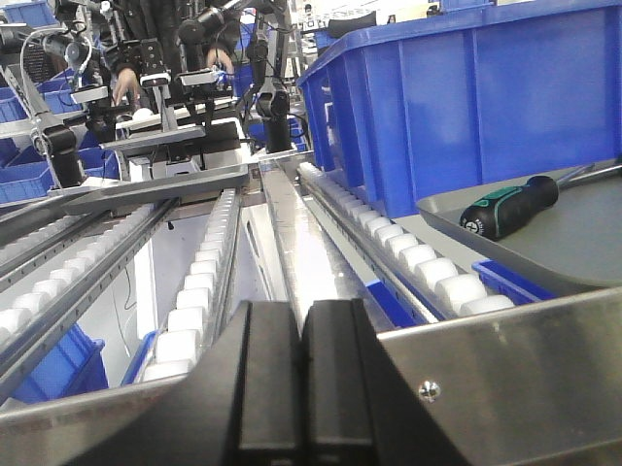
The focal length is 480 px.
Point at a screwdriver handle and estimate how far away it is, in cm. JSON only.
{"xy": [507, 207], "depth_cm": 33.1}
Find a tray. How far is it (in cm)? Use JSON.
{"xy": [583, 233], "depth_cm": 32.6}
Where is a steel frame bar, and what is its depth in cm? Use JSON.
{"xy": [525, 380], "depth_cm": 19.0}
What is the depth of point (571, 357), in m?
0.190
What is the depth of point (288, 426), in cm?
7.3
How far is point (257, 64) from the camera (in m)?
1.318
